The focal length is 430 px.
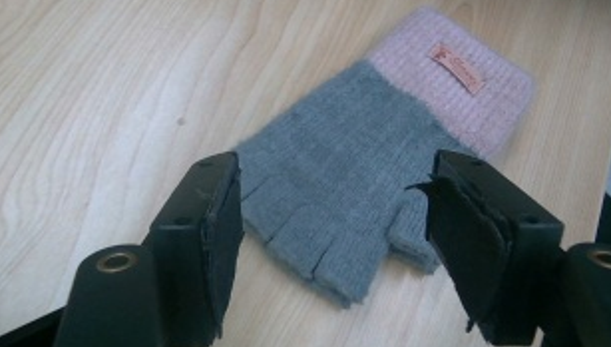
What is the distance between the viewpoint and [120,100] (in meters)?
0.23

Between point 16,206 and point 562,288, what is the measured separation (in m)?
0.22

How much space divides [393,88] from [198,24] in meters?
0.12

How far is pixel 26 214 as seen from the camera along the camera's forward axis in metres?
0.20

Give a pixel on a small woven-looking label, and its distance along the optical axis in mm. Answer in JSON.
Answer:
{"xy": [458, 66], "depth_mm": 259}

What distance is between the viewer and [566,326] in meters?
0.07

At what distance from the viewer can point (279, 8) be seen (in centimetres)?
26.7

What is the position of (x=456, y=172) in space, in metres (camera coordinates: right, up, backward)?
(0.034, 0.000, -0.098)

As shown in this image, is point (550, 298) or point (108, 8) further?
point (108, 8)

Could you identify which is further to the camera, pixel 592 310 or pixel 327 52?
pixel 327 52

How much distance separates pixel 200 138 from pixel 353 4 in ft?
0.43

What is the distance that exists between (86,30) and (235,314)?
0.17m

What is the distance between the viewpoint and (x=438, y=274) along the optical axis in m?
0.22

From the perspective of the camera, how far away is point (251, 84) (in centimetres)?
24.4

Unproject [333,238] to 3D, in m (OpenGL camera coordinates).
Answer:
(0.014, -0.032, -0.210)

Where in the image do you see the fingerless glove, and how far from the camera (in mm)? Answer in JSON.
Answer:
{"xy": [379, 154], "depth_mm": 227}

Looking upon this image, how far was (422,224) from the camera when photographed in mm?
217

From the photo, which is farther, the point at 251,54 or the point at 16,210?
the point at 251,54

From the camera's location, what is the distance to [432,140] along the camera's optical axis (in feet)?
0.76
